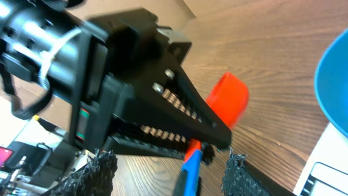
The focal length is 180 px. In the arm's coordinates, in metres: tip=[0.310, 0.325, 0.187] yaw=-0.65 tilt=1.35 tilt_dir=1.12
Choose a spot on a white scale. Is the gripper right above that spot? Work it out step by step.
White scale: pixel (326, 177)
Spot straight below the gripper: (182, 167)
Gap right in the image: about 0.058 m
Gap up in the image: about 0.036 m, ignoring height (the point only appears below the landing spot because of the viewpoint)
Image right, in the arm's axes = (cos(yaw), sin(yaw)) = (cos(-0.65), sin(-0.65)) = (0.796, -0.605)
Image up, in the arm's axes = (-sin(yaw), cos(yaw)) = (0.605, 0.796)
Move = gap right * image right + gap up * image up = 0.058 * (0.796, -0.605) + 0.036 * (0.605, 0.796) = (0.068, -0.006) m
Goal = tip + move = (0.310, 0.325) + (0.068, -0.006) = (0.378, 0.319) m
Distance to move = sqrt(0.068^2 + (-0.006)^2) = 0.068 m
Lined up (within 0.02 m)? 0.068 >= 0.02, so no
